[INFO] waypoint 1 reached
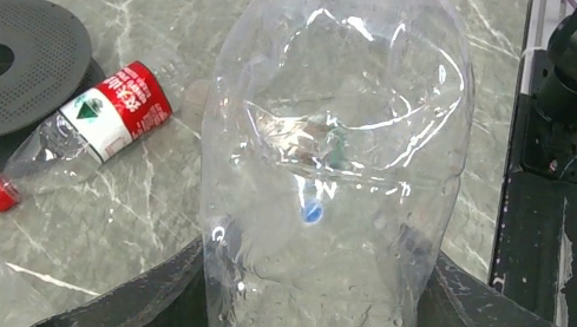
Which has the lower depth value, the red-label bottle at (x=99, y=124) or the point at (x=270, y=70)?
The point at (x=270, y=70).

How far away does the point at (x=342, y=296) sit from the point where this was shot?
0.095 metres.

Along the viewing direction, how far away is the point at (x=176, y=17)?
0.673 metres.

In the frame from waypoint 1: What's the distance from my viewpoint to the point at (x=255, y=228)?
0.096 metres.

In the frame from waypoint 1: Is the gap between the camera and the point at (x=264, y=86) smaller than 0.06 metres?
No.

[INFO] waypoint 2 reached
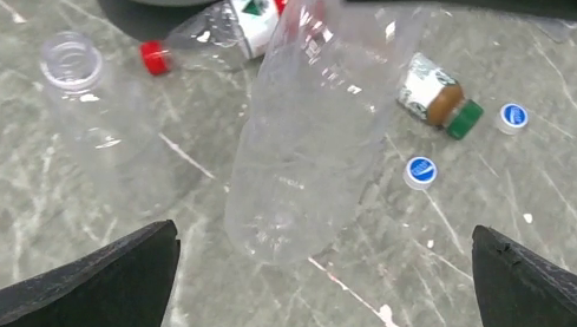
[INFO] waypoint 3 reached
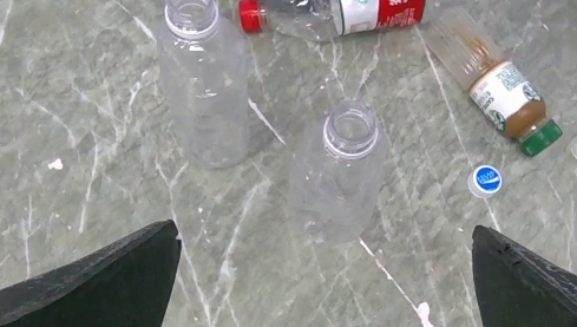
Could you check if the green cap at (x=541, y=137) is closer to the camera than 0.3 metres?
No.

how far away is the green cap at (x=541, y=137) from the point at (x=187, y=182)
0.341 metres.

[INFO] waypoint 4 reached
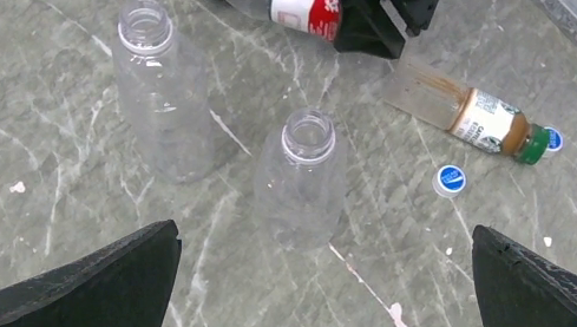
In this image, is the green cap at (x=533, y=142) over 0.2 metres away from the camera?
Yes.

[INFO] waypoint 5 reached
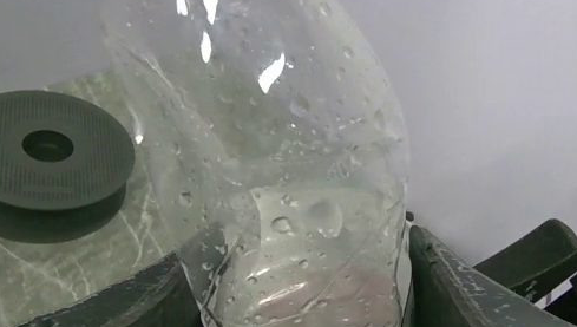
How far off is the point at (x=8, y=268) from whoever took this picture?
0.596 metres.

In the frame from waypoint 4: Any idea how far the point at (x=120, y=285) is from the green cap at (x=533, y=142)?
0.472 metres.

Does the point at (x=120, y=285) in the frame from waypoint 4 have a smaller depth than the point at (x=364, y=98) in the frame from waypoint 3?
Yes.

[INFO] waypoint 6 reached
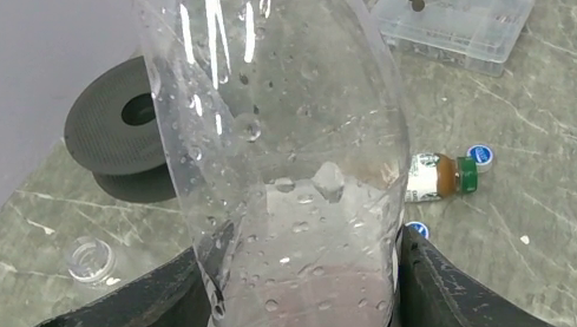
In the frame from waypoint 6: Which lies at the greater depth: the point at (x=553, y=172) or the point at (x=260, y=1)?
The point at (x=553, y=172).

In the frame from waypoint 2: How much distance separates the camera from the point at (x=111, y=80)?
0.331 metres.

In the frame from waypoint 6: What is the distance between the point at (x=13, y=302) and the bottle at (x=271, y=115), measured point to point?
0.635 metres.

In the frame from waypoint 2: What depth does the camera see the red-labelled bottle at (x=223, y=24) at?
0.518 metres.

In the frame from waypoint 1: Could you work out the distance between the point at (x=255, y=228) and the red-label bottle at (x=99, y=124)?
0.448 metres.

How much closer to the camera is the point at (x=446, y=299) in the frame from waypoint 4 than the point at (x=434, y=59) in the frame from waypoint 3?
0.086 metres.

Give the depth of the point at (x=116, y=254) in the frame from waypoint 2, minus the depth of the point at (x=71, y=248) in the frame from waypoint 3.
-0.338 metres.

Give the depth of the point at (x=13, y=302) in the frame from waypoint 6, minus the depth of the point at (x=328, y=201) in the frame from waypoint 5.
0.517 metres.

